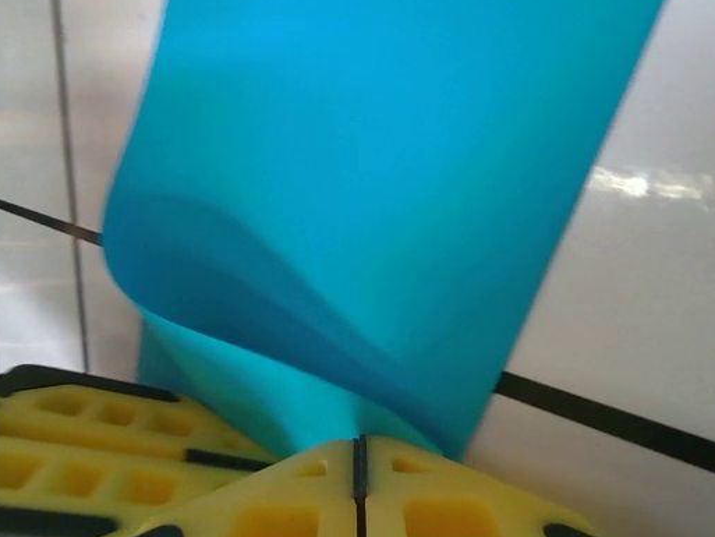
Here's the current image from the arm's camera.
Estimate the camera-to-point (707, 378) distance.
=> 0.065 m
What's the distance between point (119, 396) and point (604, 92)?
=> 0.117 m
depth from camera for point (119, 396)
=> 0.128 m
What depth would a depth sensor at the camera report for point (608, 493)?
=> 0.075 m
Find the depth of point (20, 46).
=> 0.170 m
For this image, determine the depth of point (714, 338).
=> 0.063 m
